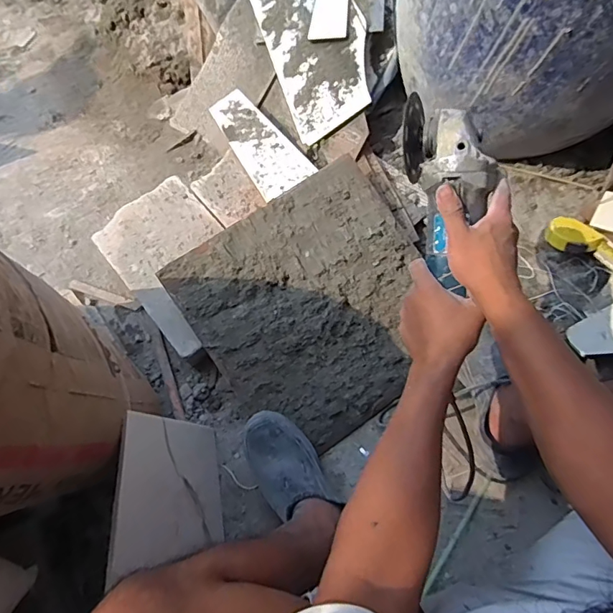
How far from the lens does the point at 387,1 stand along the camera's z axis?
91.2 centimetres

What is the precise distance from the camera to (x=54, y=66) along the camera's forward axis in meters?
1.200

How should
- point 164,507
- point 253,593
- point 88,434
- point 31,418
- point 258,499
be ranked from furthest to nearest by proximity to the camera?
point 258,499
point 164,507
point 88,434
point 31,418
point 253,593

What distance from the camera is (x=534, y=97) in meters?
0.712

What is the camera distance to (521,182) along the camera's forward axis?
0.914 meters

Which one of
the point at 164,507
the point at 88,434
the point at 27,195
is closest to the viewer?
the point at 88,434

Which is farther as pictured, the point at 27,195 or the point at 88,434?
the point at 27,195

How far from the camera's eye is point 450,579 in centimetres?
69.5

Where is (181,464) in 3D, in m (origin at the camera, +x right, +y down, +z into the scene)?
(-0.184, 0.232, 0.696)

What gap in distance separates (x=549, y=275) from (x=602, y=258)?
0.091 m

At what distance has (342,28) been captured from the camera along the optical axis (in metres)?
0.885

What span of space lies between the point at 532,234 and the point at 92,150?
0.935 m

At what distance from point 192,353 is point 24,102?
842mm

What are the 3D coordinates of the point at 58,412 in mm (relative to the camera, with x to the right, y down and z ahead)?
(-255, 109, 487)

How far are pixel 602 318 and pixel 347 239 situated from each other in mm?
456

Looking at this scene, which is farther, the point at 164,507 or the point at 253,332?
the point at 253,332

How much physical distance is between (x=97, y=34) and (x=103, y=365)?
3.202 ft

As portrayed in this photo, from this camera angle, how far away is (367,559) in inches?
15.10

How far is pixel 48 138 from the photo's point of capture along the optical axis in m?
1.099

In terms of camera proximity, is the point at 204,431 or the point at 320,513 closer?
the point at 320,513

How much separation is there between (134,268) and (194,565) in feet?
1.892

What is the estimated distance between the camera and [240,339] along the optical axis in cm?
78.1

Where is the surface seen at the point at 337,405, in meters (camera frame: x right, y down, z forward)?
(0.050, 0.163, 0.786)
